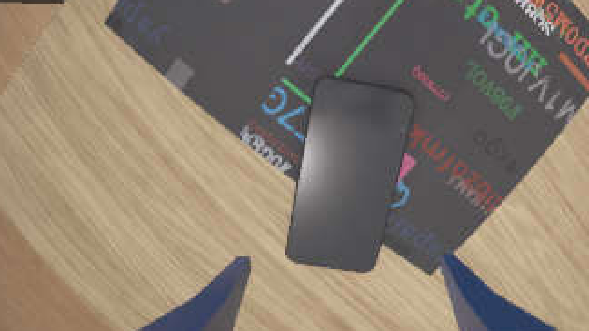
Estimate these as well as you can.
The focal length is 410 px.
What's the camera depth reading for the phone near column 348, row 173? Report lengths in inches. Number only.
11.9
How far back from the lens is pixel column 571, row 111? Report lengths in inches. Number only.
10.9
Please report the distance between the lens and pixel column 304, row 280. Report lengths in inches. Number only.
13.7
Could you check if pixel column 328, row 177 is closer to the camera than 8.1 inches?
nope
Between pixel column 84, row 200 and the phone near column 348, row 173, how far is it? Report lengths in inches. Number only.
9.5
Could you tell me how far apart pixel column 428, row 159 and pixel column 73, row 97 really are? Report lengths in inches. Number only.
11.7
